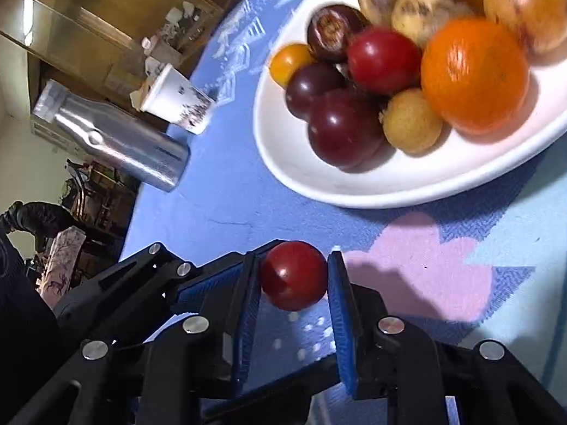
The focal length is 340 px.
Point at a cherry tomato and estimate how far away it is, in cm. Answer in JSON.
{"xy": [293, 272], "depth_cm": 12.1}
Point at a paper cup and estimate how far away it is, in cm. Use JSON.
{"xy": [172, 99], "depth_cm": 39.7}
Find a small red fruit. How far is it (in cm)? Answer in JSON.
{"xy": [384, 60], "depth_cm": 13.5}
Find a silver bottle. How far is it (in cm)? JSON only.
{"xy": [102, 129], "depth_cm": 36.1}
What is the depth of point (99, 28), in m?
1.37
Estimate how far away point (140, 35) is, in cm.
144.1
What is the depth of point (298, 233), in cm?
20.7
